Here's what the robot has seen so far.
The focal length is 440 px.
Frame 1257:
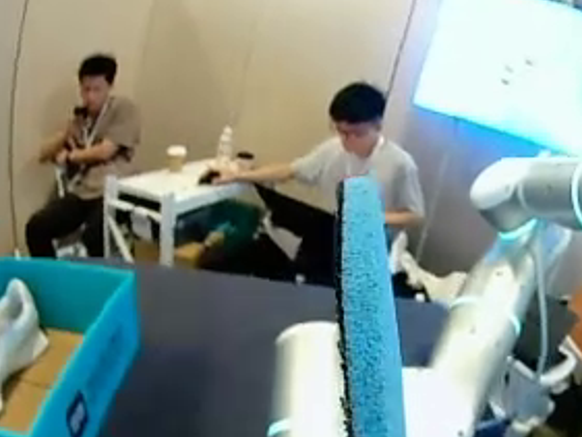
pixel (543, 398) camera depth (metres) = 1.36
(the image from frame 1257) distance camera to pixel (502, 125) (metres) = 1.69
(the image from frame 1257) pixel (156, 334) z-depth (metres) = 0.77
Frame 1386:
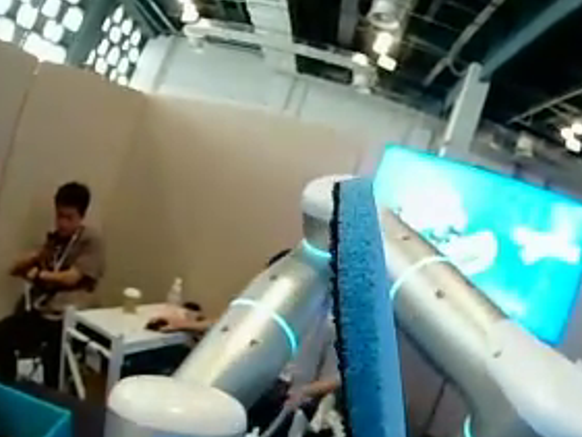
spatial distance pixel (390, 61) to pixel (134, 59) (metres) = 4.33
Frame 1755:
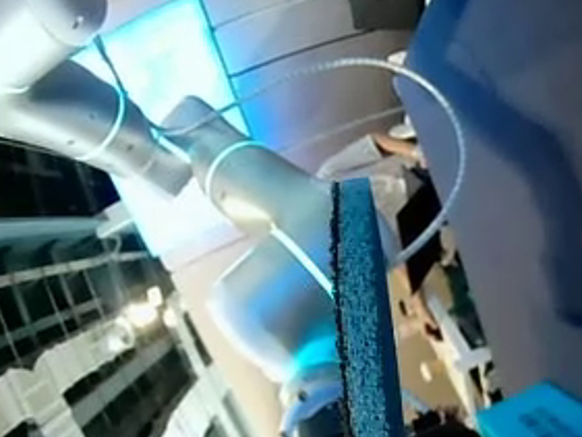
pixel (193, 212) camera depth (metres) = 1.99
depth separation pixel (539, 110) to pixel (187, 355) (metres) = 6.33
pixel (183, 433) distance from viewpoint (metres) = 5.48
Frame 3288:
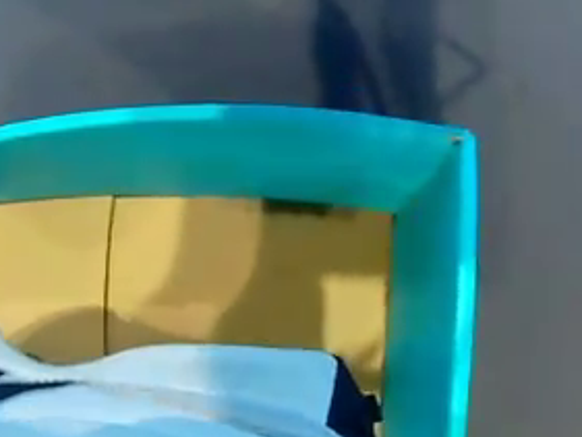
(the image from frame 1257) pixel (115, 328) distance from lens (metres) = 0.62
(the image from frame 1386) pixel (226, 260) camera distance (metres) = 2.44
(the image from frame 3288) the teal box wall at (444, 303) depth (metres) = 0.18
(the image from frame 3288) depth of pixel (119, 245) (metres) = 0.31
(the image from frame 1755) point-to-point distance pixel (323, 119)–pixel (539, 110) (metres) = 1.73
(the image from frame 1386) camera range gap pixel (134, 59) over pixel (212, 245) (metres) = 4.61
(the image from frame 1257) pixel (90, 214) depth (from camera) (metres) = 2.08
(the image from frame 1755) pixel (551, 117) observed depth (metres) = 0.39
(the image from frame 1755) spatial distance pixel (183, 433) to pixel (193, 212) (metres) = 4.68
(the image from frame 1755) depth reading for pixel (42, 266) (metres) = 5.10
